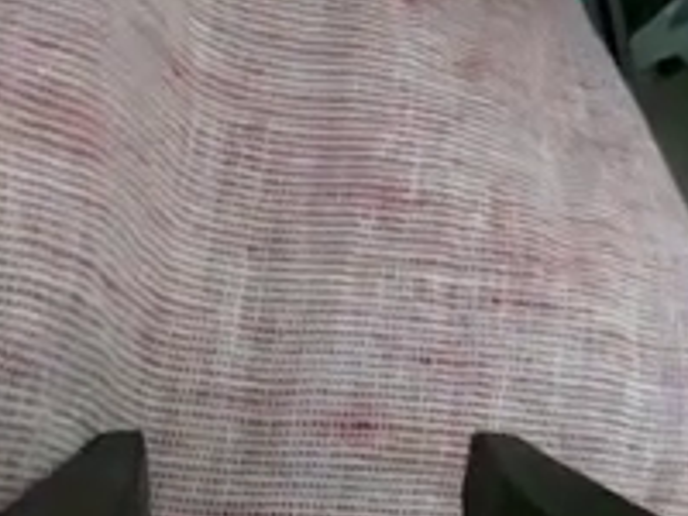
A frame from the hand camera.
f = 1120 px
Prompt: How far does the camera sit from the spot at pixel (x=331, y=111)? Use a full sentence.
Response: Measured from the camera, the spot at pixel (x=331, y=111) is 0.139 metres away.

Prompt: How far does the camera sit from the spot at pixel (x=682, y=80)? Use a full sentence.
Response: Measured from the camera, the spot at pixel (x=682, y=80) is 2.361 metres away.

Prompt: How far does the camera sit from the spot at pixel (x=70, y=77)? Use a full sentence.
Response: Measured from the camera, the spot at pixel (x=70, y=77) is 0.118 metres away.

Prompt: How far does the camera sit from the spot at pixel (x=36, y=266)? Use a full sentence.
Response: Measured from the camera, the spot at pixel (x=36, y=266) is 0.107 metres away.

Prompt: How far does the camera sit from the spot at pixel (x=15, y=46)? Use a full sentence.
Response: Measured from the camera, the spot at pixel (x=15, y=46) is 0.116 metres away.

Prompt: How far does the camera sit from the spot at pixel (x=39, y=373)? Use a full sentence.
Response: Measured from the camera, the spot at pixel (x=39, y=373) is 0.104 metres away.

